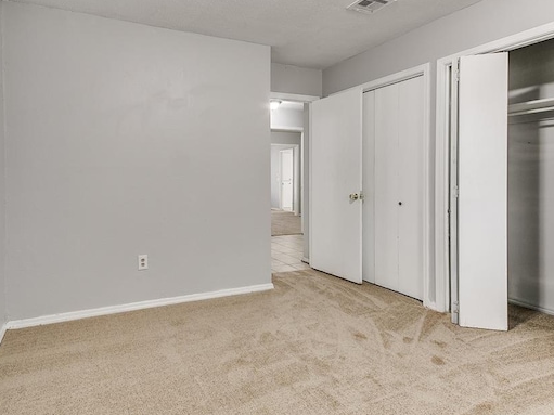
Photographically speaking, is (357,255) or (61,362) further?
(357,255)

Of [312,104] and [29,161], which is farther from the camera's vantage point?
[312,104]

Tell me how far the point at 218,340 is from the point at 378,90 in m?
2.84

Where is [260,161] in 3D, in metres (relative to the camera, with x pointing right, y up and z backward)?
(-0.17, 0.45, -3.59)

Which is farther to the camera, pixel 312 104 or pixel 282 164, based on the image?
pixel 282 164

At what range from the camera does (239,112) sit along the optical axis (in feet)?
11.3

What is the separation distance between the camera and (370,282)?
3.96 meters

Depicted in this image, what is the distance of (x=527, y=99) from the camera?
10.6 feet

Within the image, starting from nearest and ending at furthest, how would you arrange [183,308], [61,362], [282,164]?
[61,362] → [183,308] → [282,164]

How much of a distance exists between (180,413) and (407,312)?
2.06 m

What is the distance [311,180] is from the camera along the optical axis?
14.6 feet

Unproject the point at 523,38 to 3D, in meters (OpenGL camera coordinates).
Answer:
(1.65, 1.14, -2.53)

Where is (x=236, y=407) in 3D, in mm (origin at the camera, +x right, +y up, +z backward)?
(-194, -950, -1729)

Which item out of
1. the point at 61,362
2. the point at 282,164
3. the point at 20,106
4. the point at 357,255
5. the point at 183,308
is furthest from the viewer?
the point at 282,164

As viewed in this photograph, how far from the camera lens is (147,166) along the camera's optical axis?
120 inches

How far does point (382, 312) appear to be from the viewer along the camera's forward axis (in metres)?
3.06

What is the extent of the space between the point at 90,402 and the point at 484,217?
9.10 feet

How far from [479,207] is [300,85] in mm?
2495

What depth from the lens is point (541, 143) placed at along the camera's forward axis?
3.16 m

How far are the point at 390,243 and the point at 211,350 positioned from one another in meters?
2.15

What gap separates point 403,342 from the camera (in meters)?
2.49

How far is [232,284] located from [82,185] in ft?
5.25

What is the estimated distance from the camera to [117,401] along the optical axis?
1748 mm
